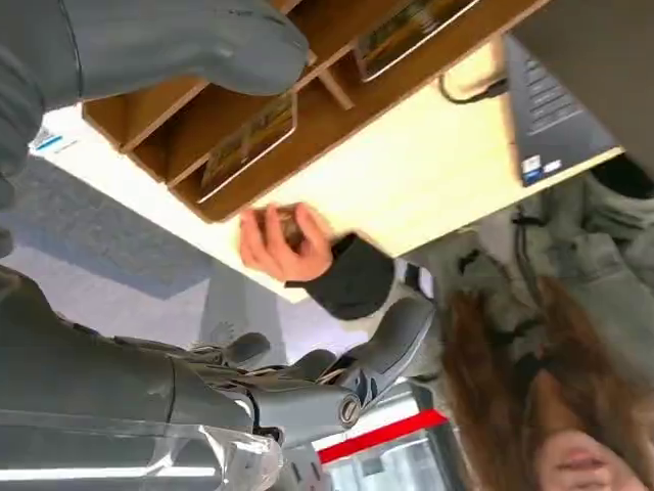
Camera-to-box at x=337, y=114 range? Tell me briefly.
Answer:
I'd say 210 millimetres.
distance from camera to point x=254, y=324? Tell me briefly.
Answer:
I'd estimate 1354 millimetres.
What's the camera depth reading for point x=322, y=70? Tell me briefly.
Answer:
Somewhere near 190 millimetres.
